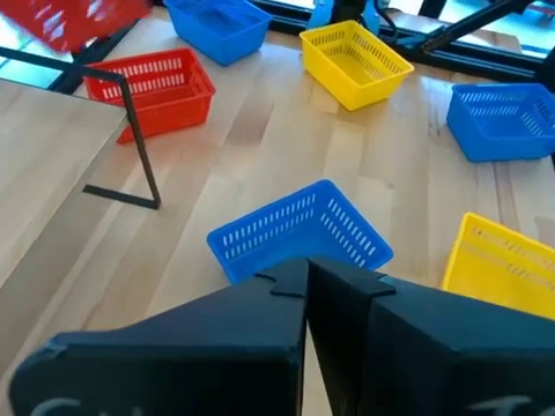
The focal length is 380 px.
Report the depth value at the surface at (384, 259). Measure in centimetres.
roughly 37.5 centimeters

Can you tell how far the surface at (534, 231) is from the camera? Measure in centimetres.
roughly 48.9 centimeters

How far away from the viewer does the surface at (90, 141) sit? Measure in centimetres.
roughly 29.9 centimeters

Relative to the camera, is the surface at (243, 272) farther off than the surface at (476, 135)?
no

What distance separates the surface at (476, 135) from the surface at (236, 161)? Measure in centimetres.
roughly 33.4 centimeters

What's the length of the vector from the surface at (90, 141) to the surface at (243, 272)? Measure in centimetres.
roughly 20.3 centimeters

